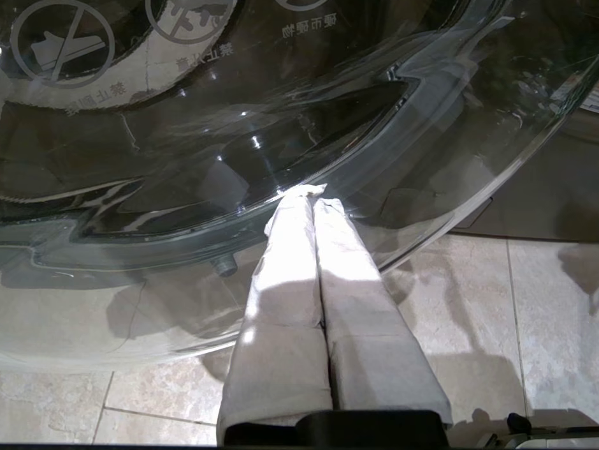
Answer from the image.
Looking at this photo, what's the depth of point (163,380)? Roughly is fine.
0.67 m
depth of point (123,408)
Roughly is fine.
0.65 m
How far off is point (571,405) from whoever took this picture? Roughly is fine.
0.68 m
